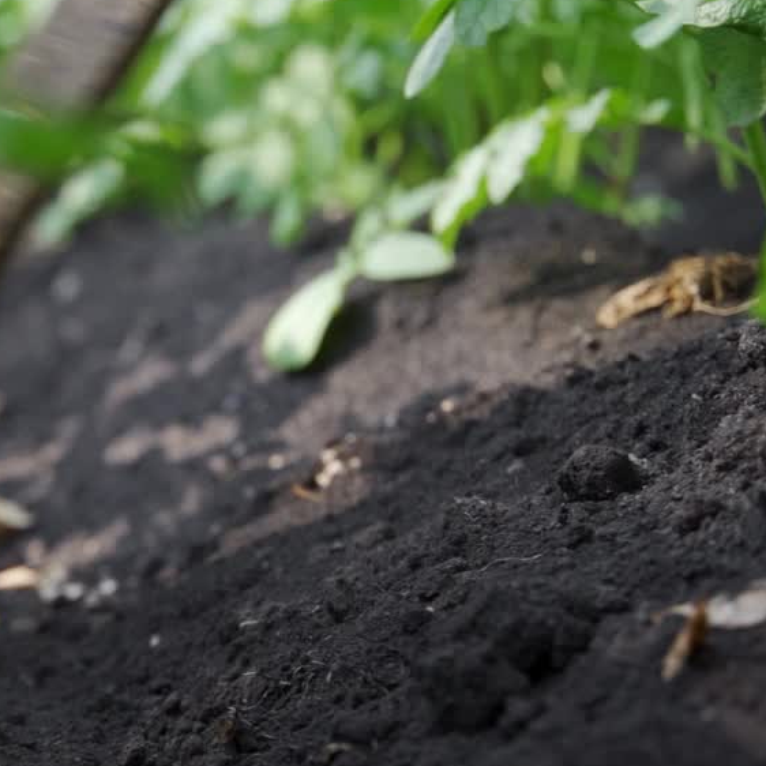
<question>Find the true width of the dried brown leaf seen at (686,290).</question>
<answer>approximately 0.7 inches</answer>
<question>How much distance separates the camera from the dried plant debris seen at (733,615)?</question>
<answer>approximately 19.4 inches</answer>
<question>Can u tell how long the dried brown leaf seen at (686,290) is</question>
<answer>approximately 2.2 inches</answer>
